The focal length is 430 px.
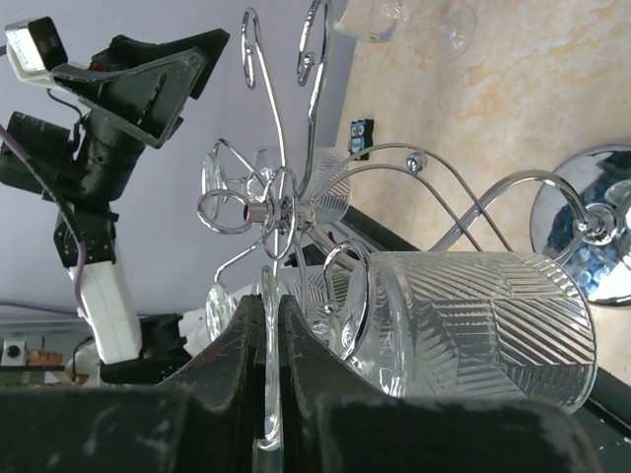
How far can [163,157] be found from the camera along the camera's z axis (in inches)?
31.09

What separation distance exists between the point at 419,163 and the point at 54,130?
1.507 ft

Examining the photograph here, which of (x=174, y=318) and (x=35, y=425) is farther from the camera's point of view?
(x=174, y=318)

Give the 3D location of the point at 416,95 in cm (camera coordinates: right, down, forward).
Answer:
(14.9, -21.0, 64.6)

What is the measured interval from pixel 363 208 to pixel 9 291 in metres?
0.684

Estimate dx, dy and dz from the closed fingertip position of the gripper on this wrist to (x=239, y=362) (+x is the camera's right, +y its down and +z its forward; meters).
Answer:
(0.000, 0.003, -0.066)

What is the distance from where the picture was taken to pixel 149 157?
2.558ft

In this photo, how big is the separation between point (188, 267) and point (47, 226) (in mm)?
279

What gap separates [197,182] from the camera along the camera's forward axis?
83.6 centimetres

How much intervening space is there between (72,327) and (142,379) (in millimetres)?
357

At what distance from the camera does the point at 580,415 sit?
0.418 meters

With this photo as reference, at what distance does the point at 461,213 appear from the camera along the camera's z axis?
561mm

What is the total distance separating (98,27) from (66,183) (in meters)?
0.408

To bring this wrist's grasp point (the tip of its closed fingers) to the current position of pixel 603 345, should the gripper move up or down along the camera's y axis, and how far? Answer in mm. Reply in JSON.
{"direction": "down", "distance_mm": 77}

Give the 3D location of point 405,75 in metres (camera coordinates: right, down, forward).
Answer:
(0.138, -0.249, 0.670)

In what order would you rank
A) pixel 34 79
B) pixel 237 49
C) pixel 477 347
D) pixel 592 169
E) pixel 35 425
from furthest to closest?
pixel 237 49 → pixel 592 169 → pixel 34 79 → pixel 477 347 → pixel 35 425

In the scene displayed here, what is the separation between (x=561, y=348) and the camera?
0.149 metres

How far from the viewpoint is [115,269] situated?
491 mm

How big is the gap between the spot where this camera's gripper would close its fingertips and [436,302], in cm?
5.8

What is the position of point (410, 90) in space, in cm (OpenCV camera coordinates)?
(14.2, -22.1, 65.6)

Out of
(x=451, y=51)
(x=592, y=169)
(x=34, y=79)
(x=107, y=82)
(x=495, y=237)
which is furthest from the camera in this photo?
(x=451, y=51)

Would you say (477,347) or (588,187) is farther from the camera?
(588,187)

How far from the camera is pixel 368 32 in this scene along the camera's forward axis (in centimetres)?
50.4

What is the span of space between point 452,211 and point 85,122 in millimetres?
434

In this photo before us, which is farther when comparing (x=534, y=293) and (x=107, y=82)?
(x=107, y=82)

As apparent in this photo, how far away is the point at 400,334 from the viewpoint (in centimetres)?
15.0

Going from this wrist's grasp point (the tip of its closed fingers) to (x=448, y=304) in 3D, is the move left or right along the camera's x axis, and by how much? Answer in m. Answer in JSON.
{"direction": "right", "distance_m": 0.062}
